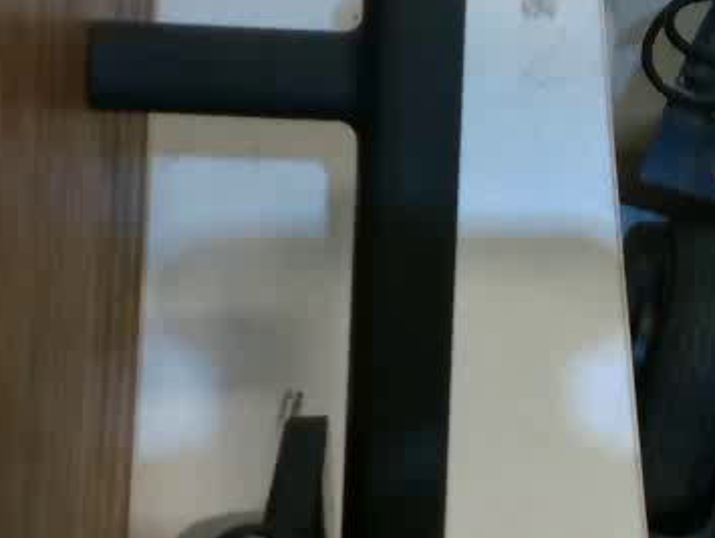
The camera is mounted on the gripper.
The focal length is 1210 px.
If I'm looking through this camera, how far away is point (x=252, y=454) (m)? 0.250 m
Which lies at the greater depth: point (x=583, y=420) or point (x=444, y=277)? point (x=583, y=420)
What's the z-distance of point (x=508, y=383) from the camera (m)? 0.248 m
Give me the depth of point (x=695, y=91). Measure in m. 0.660 m
